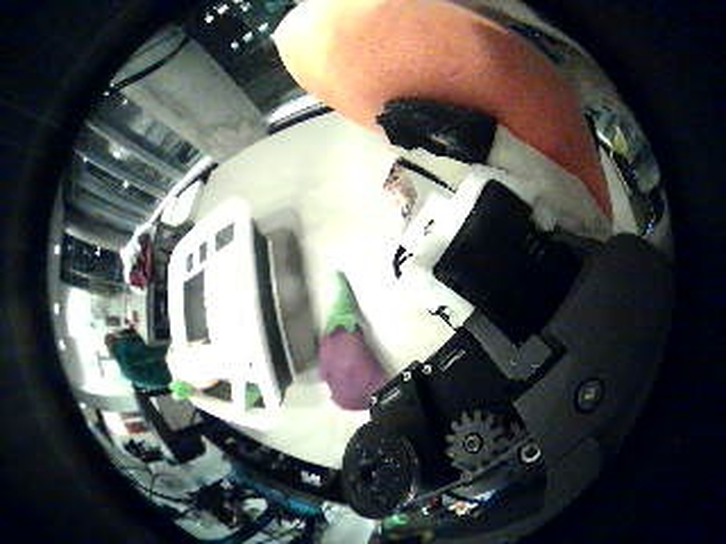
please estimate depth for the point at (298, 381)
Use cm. 28
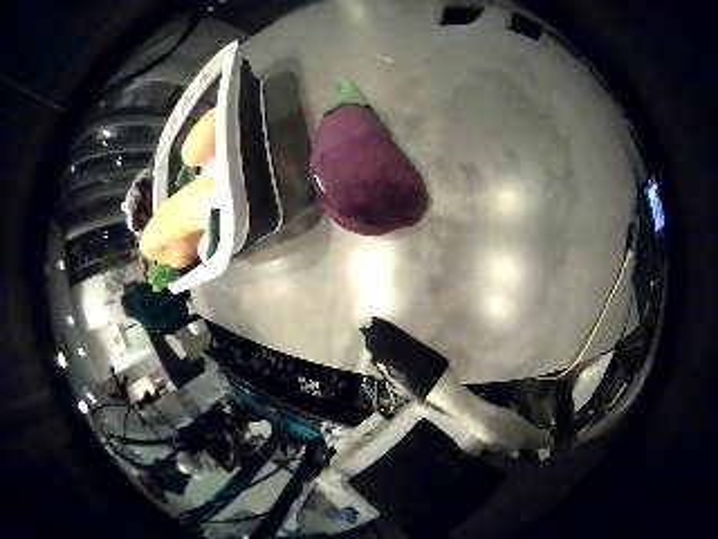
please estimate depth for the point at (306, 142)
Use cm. 20
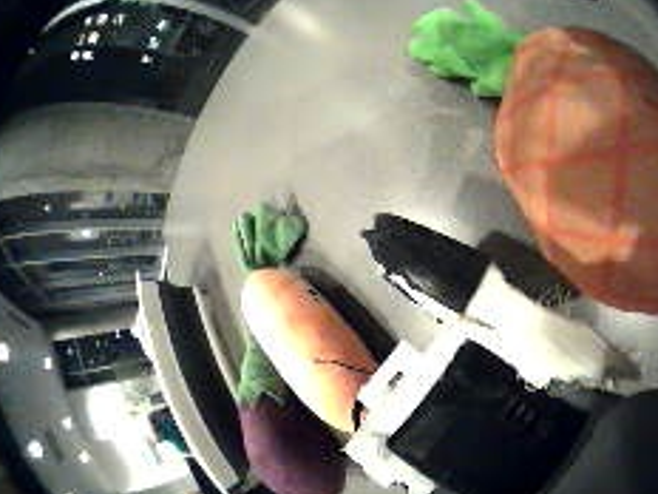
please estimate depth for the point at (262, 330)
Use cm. 13
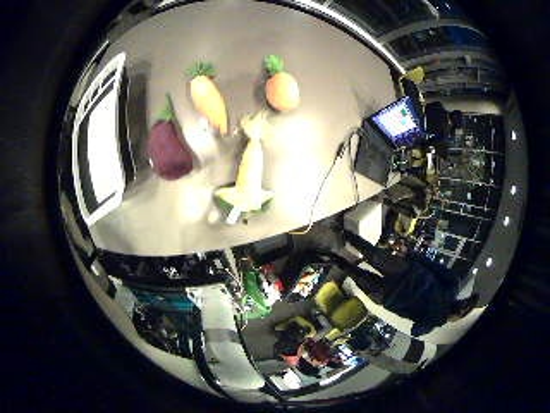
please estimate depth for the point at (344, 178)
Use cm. 51
